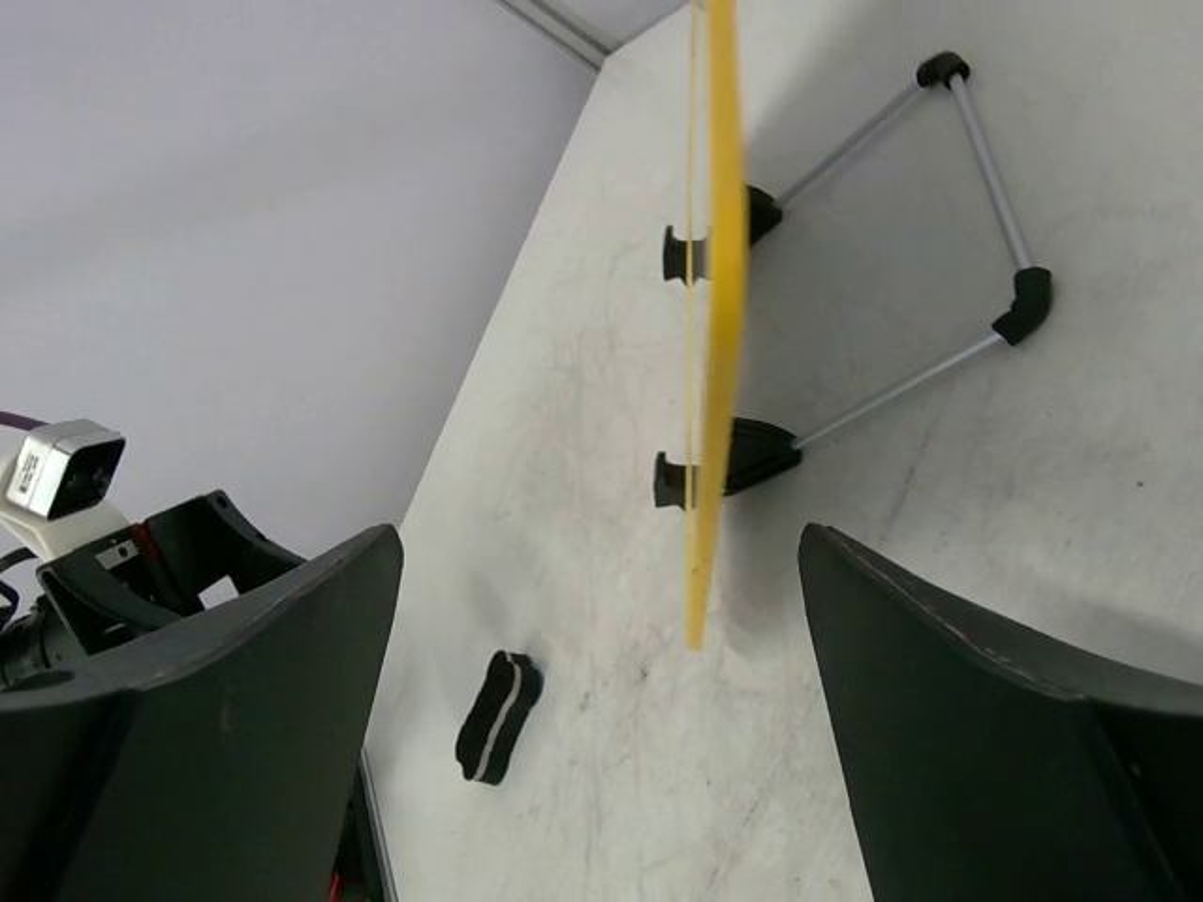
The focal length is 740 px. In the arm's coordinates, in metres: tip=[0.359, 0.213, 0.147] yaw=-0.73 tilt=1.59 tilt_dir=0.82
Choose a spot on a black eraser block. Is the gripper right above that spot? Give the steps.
Black eraser block: at (512, 690)
Spot straight below the gripper: (986, 701)
Error right in the image ≈ -0.250 m
Error up in the image ≈ 0.088 m
Image right, in the arm's axes = (cos(yaw), sin(yaw)) = (cos(-0.73), sin(-0.73)) = (0.745, -0.667)
Image up, in the arm's axes = (-sin(yaw), cos(yaw)) = (0.667, 0.745)
Move = error right × image right + error up × image up = -0.250 × (0.745, -0.667) + 0.088 × (0.667, 0.745) = (-0.128, 0.232) m
New position = tip + move = (0.359, 0.213) + (-0.128, 0.232) = (0.231, 0.445) m
Distance to move = √((-0.128)² + 0.232²) = 0.265 m
Lined up (within 0.02 m)? 0.265 ≥ 0.02, so no
